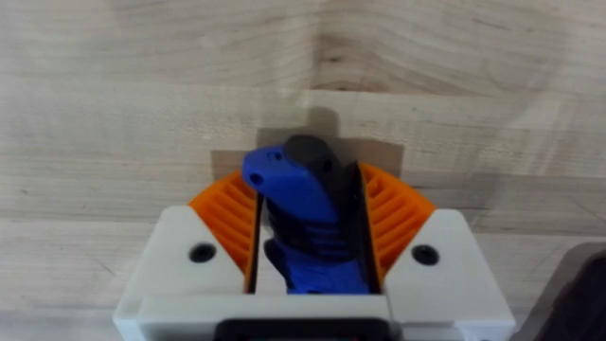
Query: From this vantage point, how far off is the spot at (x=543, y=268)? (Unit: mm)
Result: 248 millimetres
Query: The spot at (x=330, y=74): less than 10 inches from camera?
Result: Yes
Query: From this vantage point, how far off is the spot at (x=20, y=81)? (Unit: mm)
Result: 174 millimetres
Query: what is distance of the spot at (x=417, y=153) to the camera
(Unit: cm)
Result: 19.8 centimetres
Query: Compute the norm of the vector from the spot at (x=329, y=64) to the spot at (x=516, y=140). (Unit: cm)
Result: 11.4 centimetres
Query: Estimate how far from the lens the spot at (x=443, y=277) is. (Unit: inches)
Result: 4.6 inches
